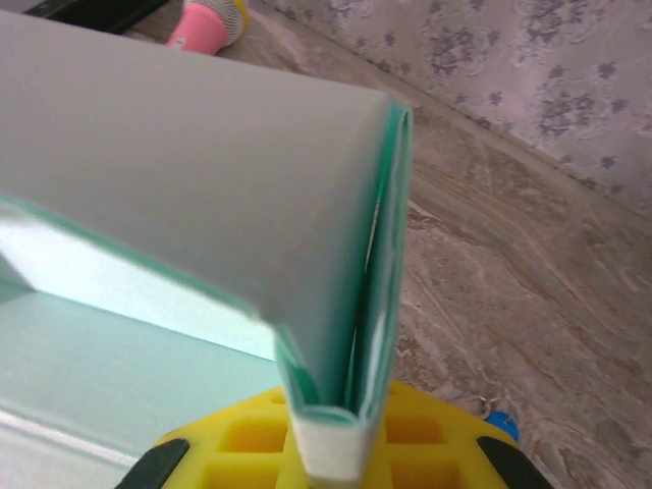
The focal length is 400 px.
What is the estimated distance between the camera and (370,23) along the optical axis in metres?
0.381

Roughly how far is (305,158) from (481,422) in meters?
0.058

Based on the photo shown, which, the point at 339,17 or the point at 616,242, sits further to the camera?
the point at 339,17

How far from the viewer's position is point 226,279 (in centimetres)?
6.0

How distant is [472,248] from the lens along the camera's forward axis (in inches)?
12.00

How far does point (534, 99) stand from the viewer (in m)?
0.354

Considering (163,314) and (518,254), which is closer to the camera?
(163,314)

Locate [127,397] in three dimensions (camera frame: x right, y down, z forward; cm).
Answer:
(-6.3, 4.9, 12.5)

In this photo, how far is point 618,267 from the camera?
32.3 centimetres

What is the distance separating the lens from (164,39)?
13.67 inches

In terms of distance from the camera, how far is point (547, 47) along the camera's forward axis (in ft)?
1.044

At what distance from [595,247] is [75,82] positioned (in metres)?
0.371

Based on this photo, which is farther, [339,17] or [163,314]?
[339,17]

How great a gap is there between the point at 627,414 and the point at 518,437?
0.288ft

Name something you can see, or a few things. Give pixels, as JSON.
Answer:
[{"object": "folded wall", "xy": [357, 256]}]

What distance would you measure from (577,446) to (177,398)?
0.252 m

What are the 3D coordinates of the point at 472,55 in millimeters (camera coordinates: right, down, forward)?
(130, -170, 354)

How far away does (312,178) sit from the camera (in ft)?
0.250
